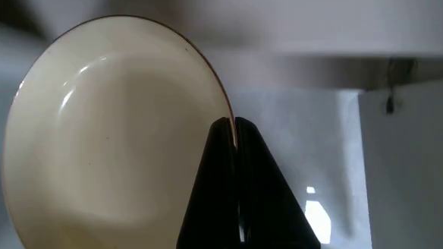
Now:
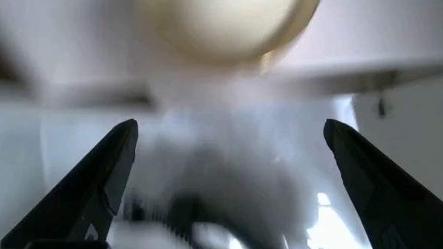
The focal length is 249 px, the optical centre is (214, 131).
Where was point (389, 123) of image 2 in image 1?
[396, 120]
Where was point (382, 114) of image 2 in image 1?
[390, 110]
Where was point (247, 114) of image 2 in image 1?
[249, 98]
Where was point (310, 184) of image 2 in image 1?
[302, 176]
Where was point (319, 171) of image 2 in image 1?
[314, 164]
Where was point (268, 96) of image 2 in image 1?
[275, 80]
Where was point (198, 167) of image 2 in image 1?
hidden
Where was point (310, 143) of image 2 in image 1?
[308, 135]
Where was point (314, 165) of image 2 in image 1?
[309, 157]
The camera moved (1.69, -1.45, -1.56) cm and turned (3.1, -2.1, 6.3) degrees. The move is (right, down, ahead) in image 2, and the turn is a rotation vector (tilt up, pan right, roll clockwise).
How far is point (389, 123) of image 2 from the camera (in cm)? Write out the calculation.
In image 1: (396, 120)
Lens distortion: small
Without the rotation = (396, 120) rotated by (-3.1, 2.1, -6.3) degrees = (408, 112)
Shift in x = 408 − 389 = 19 px
Pixels from centre = 408 − 214 = 194 px
Depth = (focal length × move right − pixels from centre × move ahead) ÷ shift = (249 × 1.69 − 194 × (-1.56)) ÷ 19 = (420.81 − (-302.64)) ÷ 19 = 723.45 ÷ 19 = 38.1 cm
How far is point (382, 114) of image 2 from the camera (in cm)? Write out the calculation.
In image 1: (390, 110)
Lens distortion: small
Without the rotation = (390, 110) rotated by (-3.1, 2.1, -6.3) degrees = (400, 103)
Shift in x = 400 − 382 = 18 px
Pixels from centre = 400 − 214 = 186 px
Depth = (focal length × move right − pixels from centre × move ahead) ÷ shift = (249 × 1.69 − 186 × (-1.56)) ÷ 18 = (420.81 − (-290.16)) ÷ 18 = 710.97 ÷ 18 = 39.5 cm
